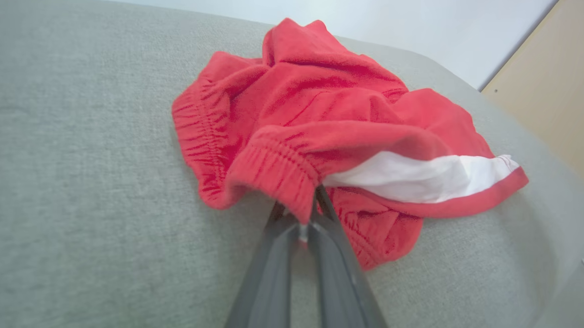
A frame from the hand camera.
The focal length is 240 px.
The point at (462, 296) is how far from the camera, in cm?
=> 15.5 cm
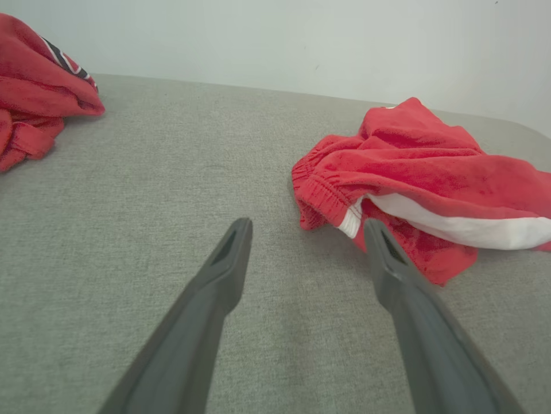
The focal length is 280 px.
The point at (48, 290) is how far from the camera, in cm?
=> 15.1 cm
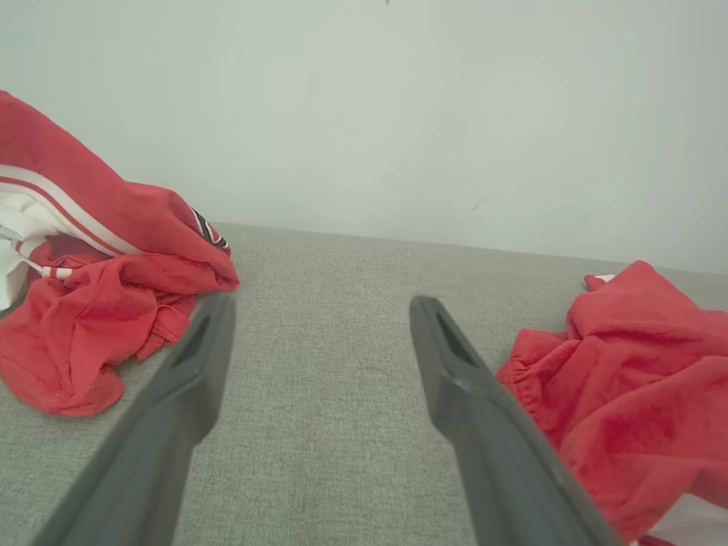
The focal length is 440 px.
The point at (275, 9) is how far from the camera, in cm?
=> 55.9 cm
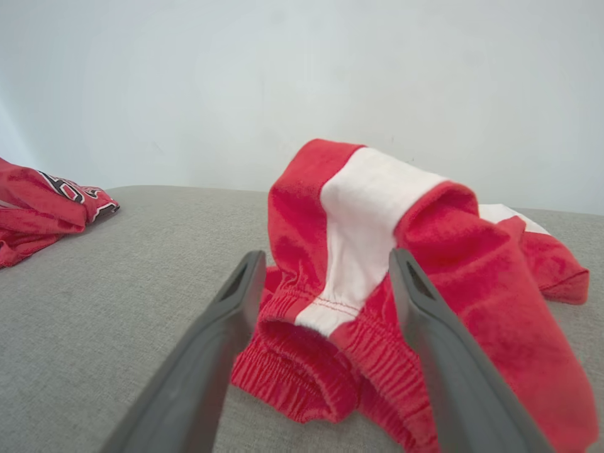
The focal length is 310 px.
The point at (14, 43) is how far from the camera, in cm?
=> 83.6 cm
